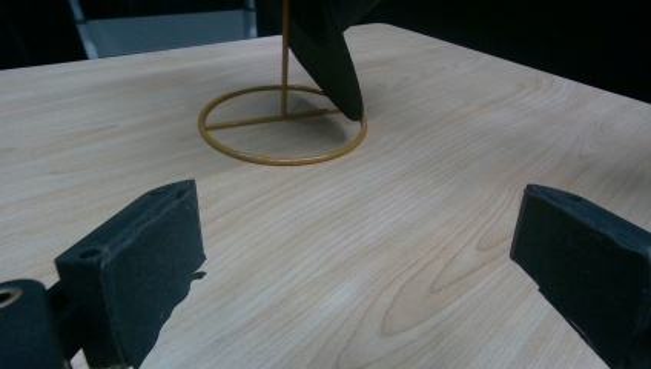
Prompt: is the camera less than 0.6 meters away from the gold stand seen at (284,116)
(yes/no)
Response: yes

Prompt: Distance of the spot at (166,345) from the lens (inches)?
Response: Close to 5.8 inches.

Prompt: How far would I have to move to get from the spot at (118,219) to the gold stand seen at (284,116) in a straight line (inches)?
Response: My estimate is 10.4 inches.

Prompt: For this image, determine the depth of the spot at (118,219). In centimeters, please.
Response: Close to 7.1 centimeters.

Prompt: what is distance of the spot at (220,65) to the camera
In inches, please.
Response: Maybe 17.2 inches.

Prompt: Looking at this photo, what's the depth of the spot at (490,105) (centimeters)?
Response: It's roughly 39.4 centimeters from the lens.

